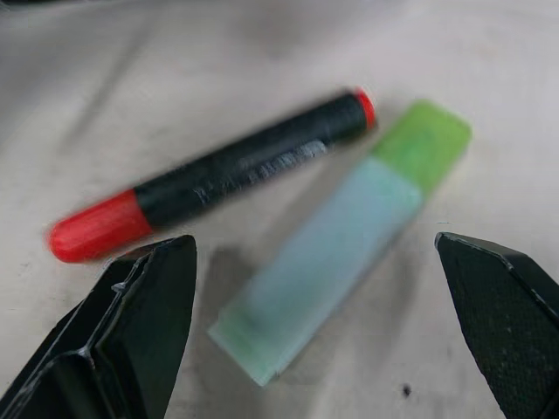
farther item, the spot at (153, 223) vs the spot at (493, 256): the spot at (153, 223)
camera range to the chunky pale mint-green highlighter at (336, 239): 11.1 cm
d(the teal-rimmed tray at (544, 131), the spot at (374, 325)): not visible
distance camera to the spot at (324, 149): 13.1 cm
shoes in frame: no
